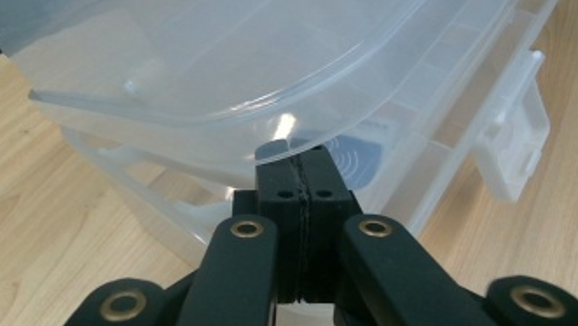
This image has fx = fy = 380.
**Question:** How far does the point at (495,138) lie from the point of view of this shot?
**Answer:** 8.2 inches

**Question:** Work out whether the point at (254,272) or the point at (573,187) is the more distant one.
**Answer:** the point at (573,187)

**Question:** how much deeper in the frame is the point at (4,107) than the point at (369,230)
**Answer:** 10.5 inches

**Question:** The point at (547,224) is less than 25 inches from camera, true? True or false?
**Answer:** true

**Question:** Measure how far the point at (369,230) and the point at (547,224) are from each other.
**Answer:** 9.7 inches

**Question:** What's the z-distance of the point at (95,267) from the camera?
**Answer:** 9.7 inches

**Question:** How far is the point at (495,138) from the point at (4,107)?
**Answer:** 16.0 inches

